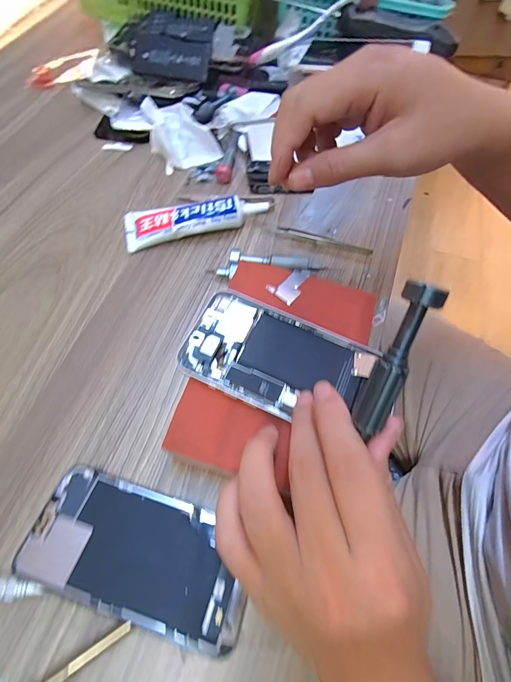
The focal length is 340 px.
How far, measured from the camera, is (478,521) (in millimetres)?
337

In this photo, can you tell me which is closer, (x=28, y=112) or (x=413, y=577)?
(x=413, y=577)

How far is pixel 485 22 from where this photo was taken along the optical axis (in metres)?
1.149

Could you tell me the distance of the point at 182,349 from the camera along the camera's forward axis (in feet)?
0.779

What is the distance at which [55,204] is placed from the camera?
0.358 m

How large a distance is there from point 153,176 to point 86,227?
94 millimetres

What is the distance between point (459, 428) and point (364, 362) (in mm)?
282

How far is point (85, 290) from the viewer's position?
0.314 m

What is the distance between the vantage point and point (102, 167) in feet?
1.278

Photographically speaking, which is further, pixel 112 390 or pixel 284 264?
pixel 284 264

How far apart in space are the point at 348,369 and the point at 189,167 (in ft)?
0.962

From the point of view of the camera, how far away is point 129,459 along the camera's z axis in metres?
0.249

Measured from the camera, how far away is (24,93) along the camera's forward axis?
0.444 m

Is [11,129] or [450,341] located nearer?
[11,129]

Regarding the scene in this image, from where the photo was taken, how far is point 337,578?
0.147 metres

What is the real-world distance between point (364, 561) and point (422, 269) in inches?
54.57

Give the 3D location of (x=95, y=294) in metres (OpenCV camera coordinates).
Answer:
(-0.144, -0.042, 0.312)

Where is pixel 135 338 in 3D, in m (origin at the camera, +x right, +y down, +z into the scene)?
(-0.101, -0.002, 0.293)

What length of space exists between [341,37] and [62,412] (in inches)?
20.52

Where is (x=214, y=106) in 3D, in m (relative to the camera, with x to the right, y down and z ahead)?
(-0.049, -0.279, 0.411)

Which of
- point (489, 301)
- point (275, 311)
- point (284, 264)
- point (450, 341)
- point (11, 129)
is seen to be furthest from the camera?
point (489, 301)

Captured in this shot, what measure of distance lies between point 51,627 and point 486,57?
1.812 m

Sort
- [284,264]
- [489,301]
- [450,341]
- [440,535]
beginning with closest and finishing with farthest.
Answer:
[284,264] < [440,535] < [450,341] < [489,301]
